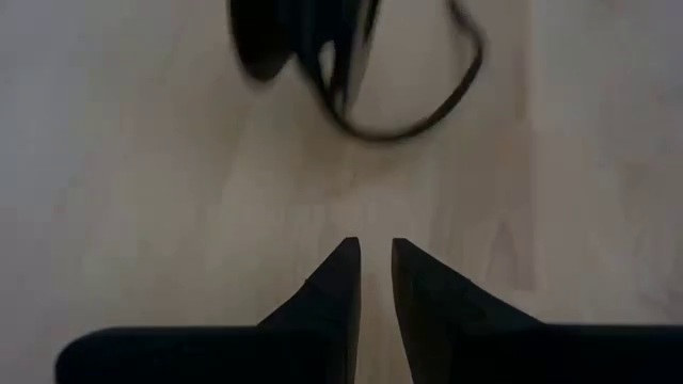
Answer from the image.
Approach-axis distance from fingertips to the black reel, please.
[A] 0.8 inches
[B] 1.3 inches
[A] 0.8 inches
Would the gripper have to move left or right to meet the black reel?
[A] right
[B] left
[B] left
What's the vertical misalignment between the gripper heading and the black reel, seen in the wrist cam?
[A] up by 2.7 inches
[B] down by 2.7 inches
[A] up by 2.7 inches
